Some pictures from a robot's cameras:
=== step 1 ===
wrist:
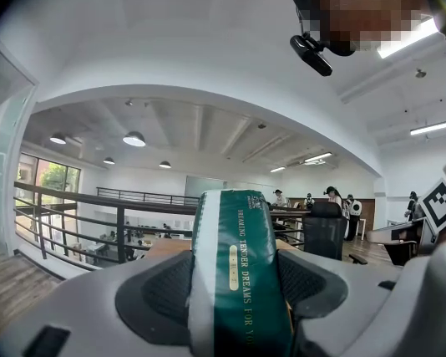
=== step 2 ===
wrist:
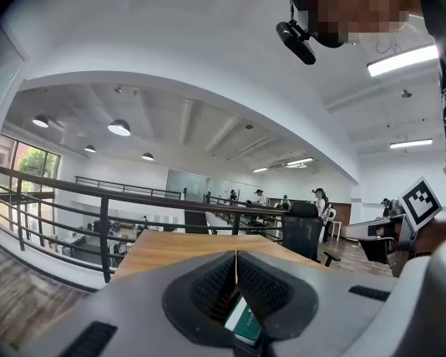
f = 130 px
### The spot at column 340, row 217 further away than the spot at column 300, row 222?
yes

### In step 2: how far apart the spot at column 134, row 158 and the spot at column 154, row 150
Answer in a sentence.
The direct distance between the spot at column 134, row 158 and the spot at column 154, row 150 works out to 1.09 m.

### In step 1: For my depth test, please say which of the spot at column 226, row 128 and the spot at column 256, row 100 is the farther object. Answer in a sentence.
Measured from the camera, the farther of the spot at column 226, row 128 and the spot at column 256, row 100 is the spot at column 226, row 128.

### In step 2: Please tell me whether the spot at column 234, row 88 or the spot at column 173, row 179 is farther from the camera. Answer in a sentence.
Given the spot at column 234, row 88 and the spot at column 173, row 179, the farther one from the lens is the spot at column 173, row 179.

